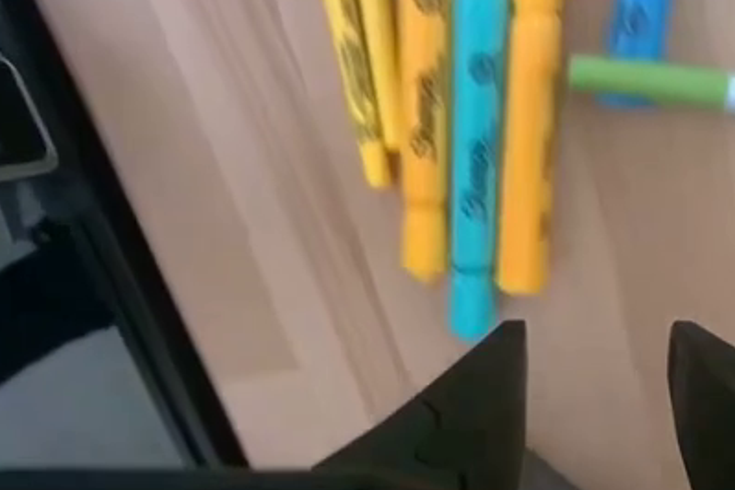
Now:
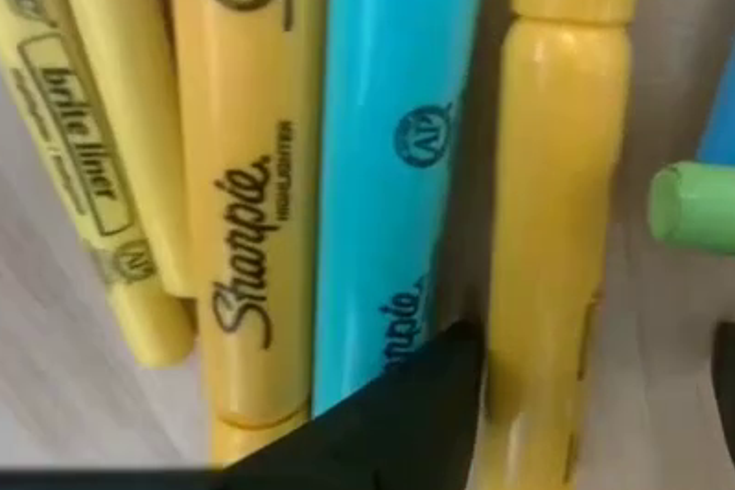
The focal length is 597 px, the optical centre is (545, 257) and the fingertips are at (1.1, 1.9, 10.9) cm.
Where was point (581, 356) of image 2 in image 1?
[545, 167]
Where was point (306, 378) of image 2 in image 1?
[448, 181]
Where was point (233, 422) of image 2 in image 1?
[421, 203]
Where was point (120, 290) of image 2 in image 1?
[368, 144]
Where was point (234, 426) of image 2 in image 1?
[421, 205]
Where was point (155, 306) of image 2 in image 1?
[380, 155]
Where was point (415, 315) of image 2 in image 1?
[489, 157]
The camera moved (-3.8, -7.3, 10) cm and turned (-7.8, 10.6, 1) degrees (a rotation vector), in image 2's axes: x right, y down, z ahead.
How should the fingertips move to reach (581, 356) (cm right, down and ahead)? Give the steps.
Match in image 1: (545, 167)
Lens distortion: small
With the camera's turn undone = (545, 167) rotated by (7.8, -10.6, -1) degrees = (429, 80)
Parallax in y = 80 − 356 = -276 px
Pixels from centre = 80 − 257 = -177 px
Depth = (focal length × move down − pixels from centre × move ahead) ÷ parallax = (597 × (-7.3) − (-177) × 10) ÷ (-276) = (-4358.1 − (-1770)) ÷ (-276) = -2588.1 ÷ (-276) = 9.4 cm
Right of the camera = (x − centre x) × depth ÷ focal length = (581 − 545) × 9.4 ÷ 597 = 0.6 cm
Down from the camera = (y − centre y) × depth ÷ focal length = (356 − 257) × 9.4 ÷ 597 = 1.6 cm
Offset = (right, down, depth) − fingertips = (0.6, 1.6, 9.4) − (1.1, 1.9, 10.9) = (-0.5, -0.3, -1.5) cm
Is that point where the fingertips would close? yes
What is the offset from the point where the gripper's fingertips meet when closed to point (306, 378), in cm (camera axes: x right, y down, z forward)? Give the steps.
Match in image 1: (448, 181)
Lens distortion: small
With the camera's turn undone = (448, 181) rotated by (7.8, -10.6, -1) degrees = (323, 93)
Parallax in y = 93 − 378 = -285 px
Pixels from centre = 93 − 257 = -164 px
Depth = (focal length × move down − pixels from centre × move ahead) ÷ parallax = (597 × (-7.3) − (-164) × 10) ÷ (-285) = (-4358.1 − (-1640)) ÷ (-285) = -2718.1 ÷ (-285) = 9.5 cm
Right of the camera = (x − centre x) × depth ÷ focal length = (306 − 545) × 9.5 ÷ 597 = -3.8 cm
Down from the camera = (y − centre y) × depth ÷ focal length = (378 − 257) × 9.5 ÷ 597 = 1.9 cm
Offset = (right, down, depth) − fingertips = (-3.8, 1.9, 9.5) − (1.1, 1.9, 10.9) = (-4.9, 0.0, -1.4) cm
Is that point where the fingertips would close? maybe
